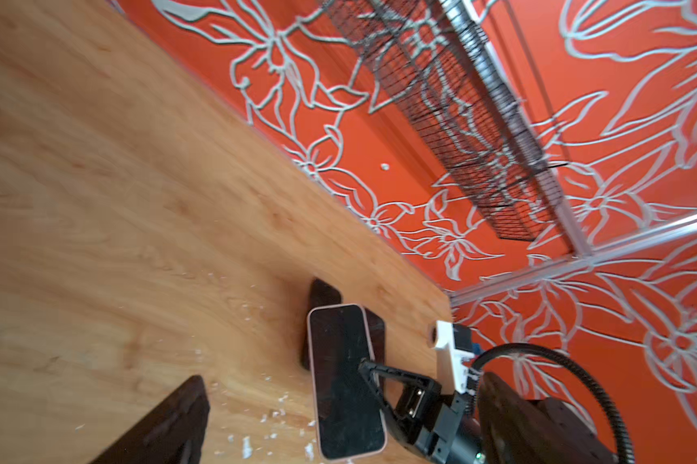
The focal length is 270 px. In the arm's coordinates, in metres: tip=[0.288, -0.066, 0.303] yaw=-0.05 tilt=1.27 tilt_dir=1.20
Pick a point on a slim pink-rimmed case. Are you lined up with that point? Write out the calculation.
Slim pink-rimmed case: at (337, 369)
Going straight down, the gripper lands at: (111, 438)
Offset right in the image ~ 0.172 m
Offset up in the image ~ 0.063 m
Image right, in the arm's axes = (cos(yaw), sin(yaw)) = (cos(-0.05), sin(-0.05)) = (0.999, -0.050)
Image up, in the arm's axes = (-sin(yaw), cos(yaw)) = (0.050, 0.999)
Move = offset right * image right + offset up * image up = 0.172 * (0.999, -0.050) + 0.063 * (0.050, 0.999) = (0.175, 0.054) m
Target = tip + move = (0.288, -0.066) + (0.175, 0.054) = (0.463, -0.012) m
Length of the move = sqrt(0.175**2 + 0.054**2) = 0.183 m
Lined up (within 0.02 m)? 0.183 >= 0.02, so no
